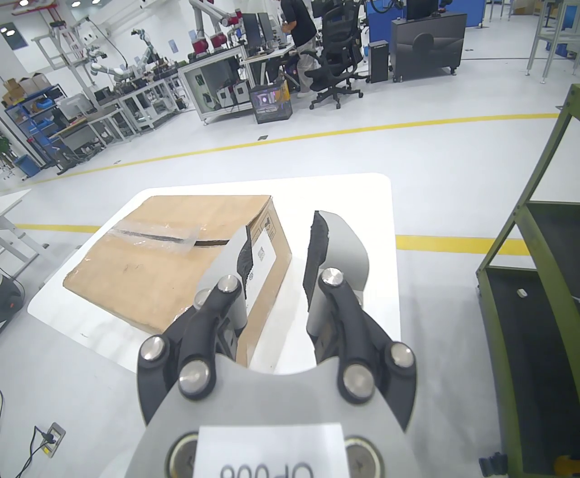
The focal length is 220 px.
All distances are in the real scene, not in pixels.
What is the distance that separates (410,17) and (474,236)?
10.727ft

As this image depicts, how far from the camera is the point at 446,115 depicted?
1.97m

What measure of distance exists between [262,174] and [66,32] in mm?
5949

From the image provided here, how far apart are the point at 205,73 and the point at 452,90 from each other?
343.8cm

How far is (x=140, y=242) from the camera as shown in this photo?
0.36 metres

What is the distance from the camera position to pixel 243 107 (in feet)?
11.18

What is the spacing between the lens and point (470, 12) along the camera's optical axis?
3636mm

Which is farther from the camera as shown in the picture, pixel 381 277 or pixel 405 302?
pixel 405 302

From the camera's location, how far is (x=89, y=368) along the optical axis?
3.608 feet

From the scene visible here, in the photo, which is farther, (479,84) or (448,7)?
(448,7)

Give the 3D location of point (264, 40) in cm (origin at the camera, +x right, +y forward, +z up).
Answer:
(-22.4, 302.2, 274.4)

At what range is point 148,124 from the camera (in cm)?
452.2

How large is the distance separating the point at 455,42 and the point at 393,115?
1628 mm

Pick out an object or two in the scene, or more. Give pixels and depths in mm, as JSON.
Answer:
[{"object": "box", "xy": [172, 258], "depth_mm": 313}]

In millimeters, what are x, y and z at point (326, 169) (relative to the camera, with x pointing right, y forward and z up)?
(383, 1830, 507)

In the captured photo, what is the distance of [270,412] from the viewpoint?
0.05 m

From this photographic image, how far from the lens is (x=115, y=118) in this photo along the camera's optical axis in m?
4.51

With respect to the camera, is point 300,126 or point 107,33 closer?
point 300,126
